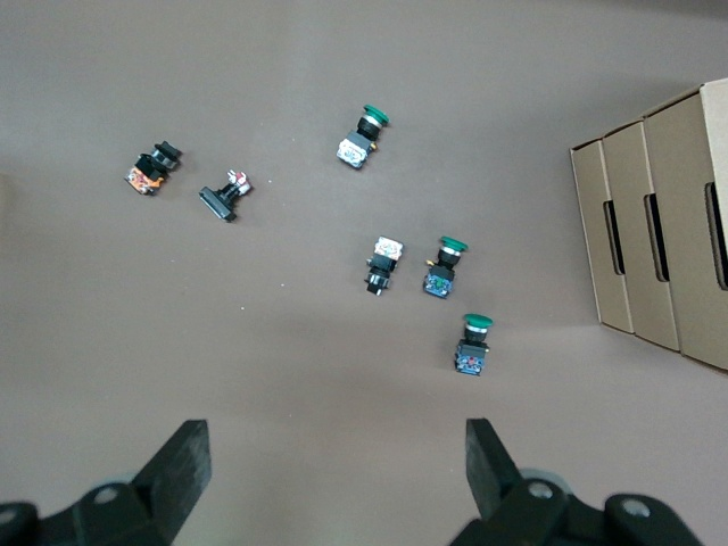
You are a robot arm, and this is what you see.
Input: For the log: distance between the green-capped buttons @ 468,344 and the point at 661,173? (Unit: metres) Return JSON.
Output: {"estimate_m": 0.297}
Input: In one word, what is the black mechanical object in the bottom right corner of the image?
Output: Gripper
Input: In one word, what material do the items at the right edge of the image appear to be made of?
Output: Cardboard
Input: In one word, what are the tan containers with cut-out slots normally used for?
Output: Storage
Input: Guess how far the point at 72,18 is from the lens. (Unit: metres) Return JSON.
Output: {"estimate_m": 0.608}
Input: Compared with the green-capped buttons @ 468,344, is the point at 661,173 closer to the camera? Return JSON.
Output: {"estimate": true}
